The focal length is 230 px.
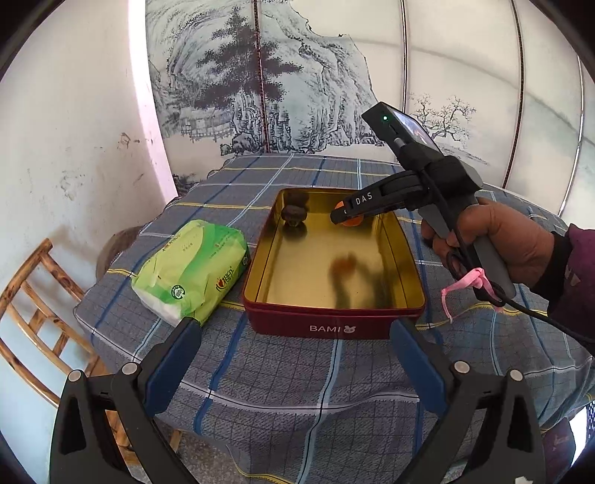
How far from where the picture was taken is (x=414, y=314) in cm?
18.4

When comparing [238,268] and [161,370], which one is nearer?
[161,370]

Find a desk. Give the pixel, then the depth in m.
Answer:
(316, 376), 0.187 m

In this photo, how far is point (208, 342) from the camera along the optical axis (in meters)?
0.217

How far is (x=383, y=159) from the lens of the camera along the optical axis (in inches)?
29.86

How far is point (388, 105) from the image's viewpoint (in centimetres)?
17.5

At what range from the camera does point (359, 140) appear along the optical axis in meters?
0.730

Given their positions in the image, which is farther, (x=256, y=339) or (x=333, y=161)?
(x=333, y=161)

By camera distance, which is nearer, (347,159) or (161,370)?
(161,370)

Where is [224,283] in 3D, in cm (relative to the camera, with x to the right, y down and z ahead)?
(-7.9, 3.4, 24.4)

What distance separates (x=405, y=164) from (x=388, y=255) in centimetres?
16.6

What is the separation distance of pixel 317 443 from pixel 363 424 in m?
0.040

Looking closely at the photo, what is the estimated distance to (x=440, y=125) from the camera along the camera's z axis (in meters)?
0.603

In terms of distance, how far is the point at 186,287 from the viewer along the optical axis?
0.219m

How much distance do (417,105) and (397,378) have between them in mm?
826

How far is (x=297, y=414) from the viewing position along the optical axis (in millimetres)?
144

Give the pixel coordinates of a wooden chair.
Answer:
[34,309]

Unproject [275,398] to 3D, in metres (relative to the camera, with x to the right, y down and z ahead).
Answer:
(-0.018, 0.125, 0.169)

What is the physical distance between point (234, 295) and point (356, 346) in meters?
0.152
